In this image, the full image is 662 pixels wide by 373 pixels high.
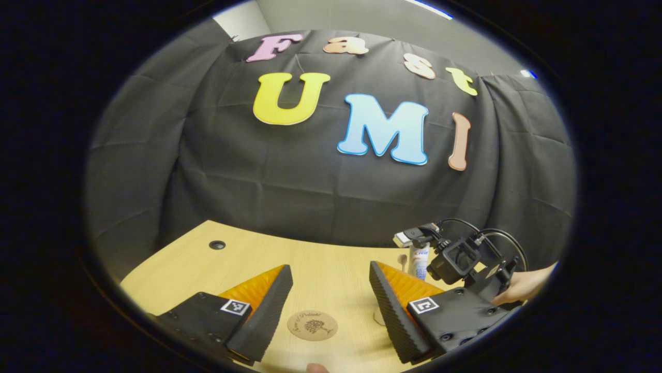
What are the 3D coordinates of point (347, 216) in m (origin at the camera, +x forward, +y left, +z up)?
(0.740, -0.074, -0.130)

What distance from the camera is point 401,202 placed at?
728mm

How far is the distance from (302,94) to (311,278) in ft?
2.831

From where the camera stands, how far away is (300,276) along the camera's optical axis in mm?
414

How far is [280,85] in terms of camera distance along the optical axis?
65.2cm

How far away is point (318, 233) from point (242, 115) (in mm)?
763

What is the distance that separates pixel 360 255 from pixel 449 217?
1.916 feet

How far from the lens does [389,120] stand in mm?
684

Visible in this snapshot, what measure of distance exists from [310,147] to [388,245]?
2.171ft

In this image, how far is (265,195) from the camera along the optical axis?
0.722 m

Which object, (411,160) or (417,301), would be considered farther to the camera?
(411,160)

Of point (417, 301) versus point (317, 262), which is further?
point (317, 262)

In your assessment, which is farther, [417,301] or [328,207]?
[328,207]

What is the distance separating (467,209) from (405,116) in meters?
0.712

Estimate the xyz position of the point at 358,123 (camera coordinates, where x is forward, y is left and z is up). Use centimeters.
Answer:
(69.7, -12.8, 35.4)

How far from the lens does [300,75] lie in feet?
2.140

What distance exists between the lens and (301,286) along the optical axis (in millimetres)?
368

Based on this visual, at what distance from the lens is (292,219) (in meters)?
0.740

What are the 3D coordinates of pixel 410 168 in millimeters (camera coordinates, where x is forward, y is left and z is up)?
(707, -372, 121)

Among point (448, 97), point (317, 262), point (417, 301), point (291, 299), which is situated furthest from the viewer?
point (448, 97)

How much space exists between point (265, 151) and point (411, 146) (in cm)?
68.5

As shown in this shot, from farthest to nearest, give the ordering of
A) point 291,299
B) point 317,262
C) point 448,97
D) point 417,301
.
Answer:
point 448,97, point 317,262, point 291,299, point 417,301

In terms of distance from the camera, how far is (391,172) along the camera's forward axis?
28.06 inches
